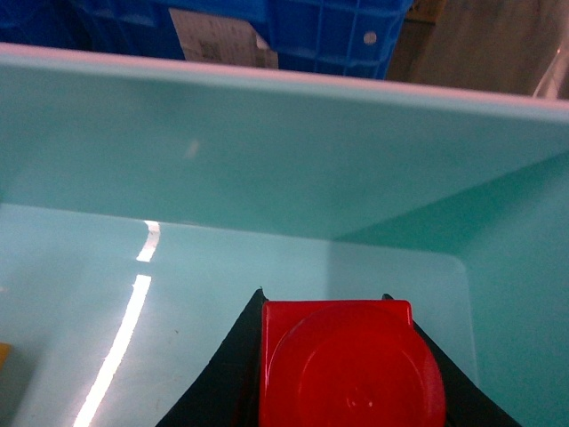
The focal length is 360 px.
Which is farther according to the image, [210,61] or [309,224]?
[210,61]

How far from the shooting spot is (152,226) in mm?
195

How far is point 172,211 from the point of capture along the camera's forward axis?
0.600ft

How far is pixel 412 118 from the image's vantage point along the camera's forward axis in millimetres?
108

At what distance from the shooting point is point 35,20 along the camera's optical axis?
1.073 ft

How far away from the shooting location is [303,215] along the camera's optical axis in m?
0.172

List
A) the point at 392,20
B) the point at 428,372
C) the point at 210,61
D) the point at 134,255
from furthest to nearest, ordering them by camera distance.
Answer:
1. the point at 210,61
2. the point at 392,20
3. the point at 134,255
4. the point at 428,372

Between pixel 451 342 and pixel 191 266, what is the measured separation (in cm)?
13.5

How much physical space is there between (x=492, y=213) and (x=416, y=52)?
2.123 ft

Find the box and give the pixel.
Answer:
(268, 143)

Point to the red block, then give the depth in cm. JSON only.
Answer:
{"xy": [348, 365], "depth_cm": 6.3}

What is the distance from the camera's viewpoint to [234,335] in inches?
3.01

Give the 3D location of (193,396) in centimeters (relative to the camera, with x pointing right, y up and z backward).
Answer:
(-1.7, -3.1, -6.3)

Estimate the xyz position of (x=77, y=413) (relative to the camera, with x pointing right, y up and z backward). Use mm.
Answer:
(-92, -83, -155)

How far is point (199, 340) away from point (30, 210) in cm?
12.4

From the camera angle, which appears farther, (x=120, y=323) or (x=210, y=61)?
(x=210, y=61)

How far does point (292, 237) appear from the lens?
7.57 inches

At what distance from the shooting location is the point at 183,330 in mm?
171

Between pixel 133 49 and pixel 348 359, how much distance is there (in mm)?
385
